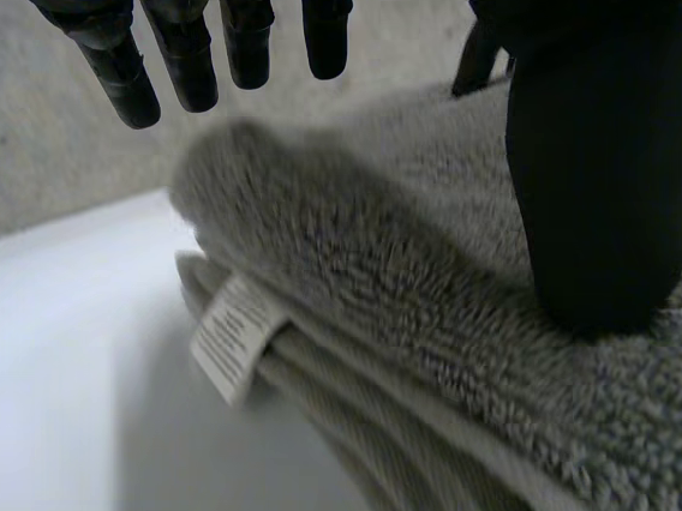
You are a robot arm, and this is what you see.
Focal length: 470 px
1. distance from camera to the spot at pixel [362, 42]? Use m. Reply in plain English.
The camera sees the spot at pixel [362, 42] at a depth of 0.667 m.
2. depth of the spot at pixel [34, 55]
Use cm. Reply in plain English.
The camera sees the spot at pixel [34, 55] at a depth of 50.3 cm.
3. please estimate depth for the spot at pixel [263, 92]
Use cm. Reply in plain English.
In this image, the depth of the spot at pixel [263, 92] is roughly 62.2 cm.
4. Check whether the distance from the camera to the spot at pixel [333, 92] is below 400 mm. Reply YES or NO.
NO
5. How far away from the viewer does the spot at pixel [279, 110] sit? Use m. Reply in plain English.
Relative to the camera, the spot at pixel [279, 110] sits at a depth of 0.638 m.
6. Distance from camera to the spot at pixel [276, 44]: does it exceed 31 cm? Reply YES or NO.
YES
